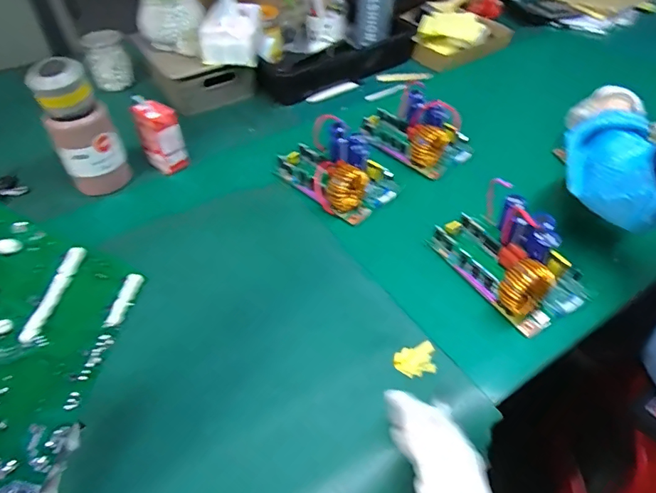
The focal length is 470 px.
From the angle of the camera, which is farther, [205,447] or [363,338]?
[363,338]

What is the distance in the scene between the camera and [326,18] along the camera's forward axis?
105.1 cm

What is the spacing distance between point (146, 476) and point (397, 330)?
312 mm

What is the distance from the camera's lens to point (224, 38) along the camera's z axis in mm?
857

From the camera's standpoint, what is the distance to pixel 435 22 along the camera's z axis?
1069mm

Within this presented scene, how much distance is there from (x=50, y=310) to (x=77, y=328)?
0.025m

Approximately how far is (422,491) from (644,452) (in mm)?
615

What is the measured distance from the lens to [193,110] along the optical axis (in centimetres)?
89.0

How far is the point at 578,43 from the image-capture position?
1.120 meters

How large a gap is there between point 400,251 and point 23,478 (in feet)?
1.603

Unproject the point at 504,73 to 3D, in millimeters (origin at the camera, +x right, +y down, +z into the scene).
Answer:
(391, -383, 1050)

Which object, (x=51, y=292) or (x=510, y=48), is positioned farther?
(x=510, y=48)

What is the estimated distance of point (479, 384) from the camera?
52.3 centimetres

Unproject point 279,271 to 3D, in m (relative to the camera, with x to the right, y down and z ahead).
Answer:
(-0.064, 0.032, 0.622)

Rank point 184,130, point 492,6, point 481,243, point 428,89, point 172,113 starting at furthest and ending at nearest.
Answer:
point 492,6 → point 428,89 → point 184,130 → point 172,113 → point 481,243

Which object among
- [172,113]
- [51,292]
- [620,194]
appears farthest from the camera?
[172,113]

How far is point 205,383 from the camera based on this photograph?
52.6 centimetres

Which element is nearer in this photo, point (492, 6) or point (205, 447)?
point (205, 447)

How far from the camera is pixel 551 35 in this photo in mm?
1143

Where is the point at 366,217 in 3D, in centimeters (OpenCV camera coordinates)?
(5.9, -4.4, 72.6)

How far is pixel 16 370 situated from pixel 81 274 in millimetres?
83

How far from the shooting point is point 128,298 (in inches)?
15.98

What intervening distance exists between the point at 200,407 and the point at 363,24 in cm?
87.9
